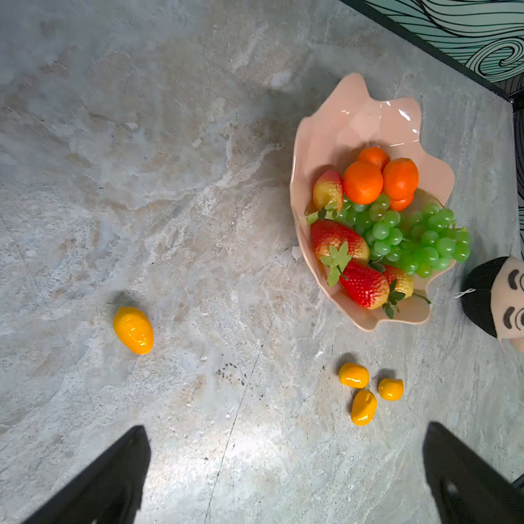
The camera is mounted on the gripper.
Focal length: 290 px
I need to center on the tangerine near [362, 175]. Shift left or right? Right, as far as I can tell.
How far laterally do the gripper fingers have to travel to be aligned with the small yellow-orange oval fruit near [132, 326], in metres? Roughly is fine. Looks like 0.12 m to the left.
Give the along-axis distance from the fingertip plane to the tangerine near [362, 175]. Give it in metres. Roughly is fine. About 0.25 m along the axis.
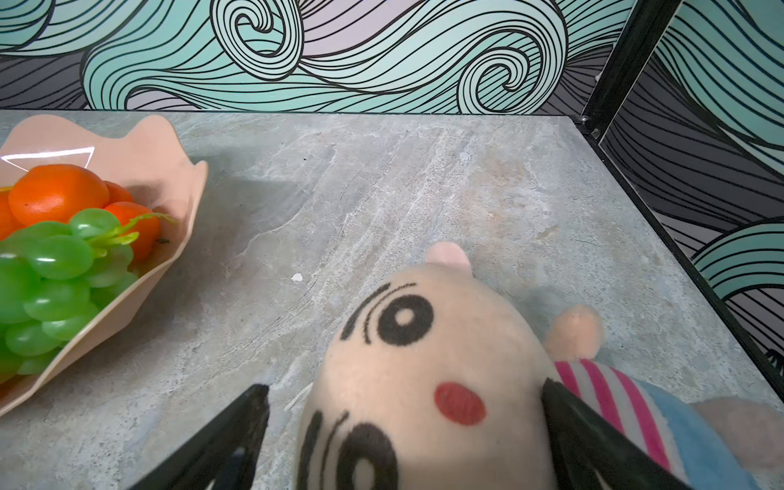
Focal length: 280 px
I need to center on the fruit bowl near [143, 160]. Shift left or right? Left, as far as I can tell.
Give the along-axis distance from the fingertip plane to the fruit bowl. Give it in metres. Roughly is fine. About 0.18 m along the axis.
